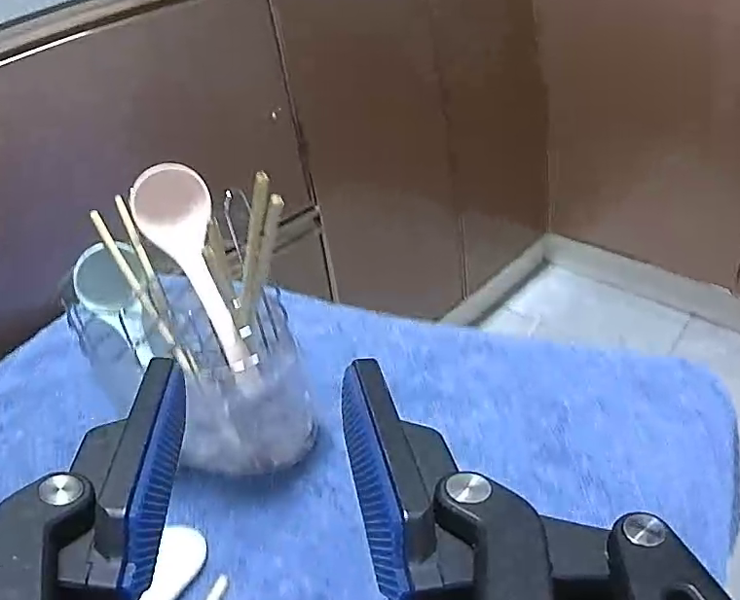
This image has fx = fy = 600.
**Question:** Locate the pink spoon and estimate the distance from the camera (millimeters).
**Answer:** [170, 203], 347 millimeters

